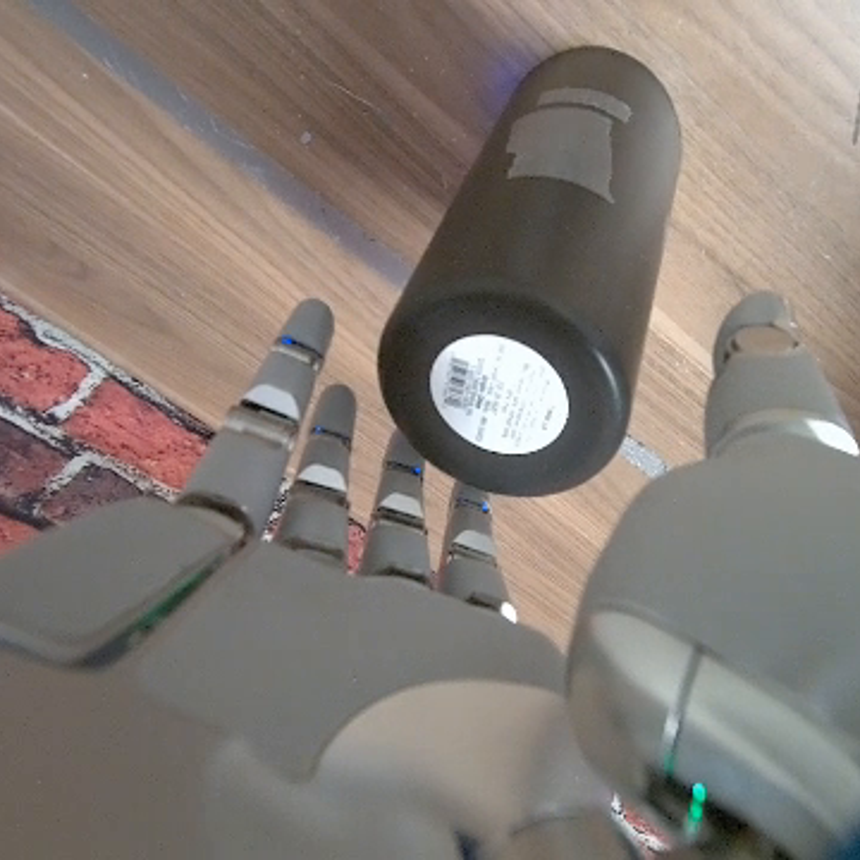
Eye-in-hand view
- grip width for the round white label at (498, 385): 1.5in
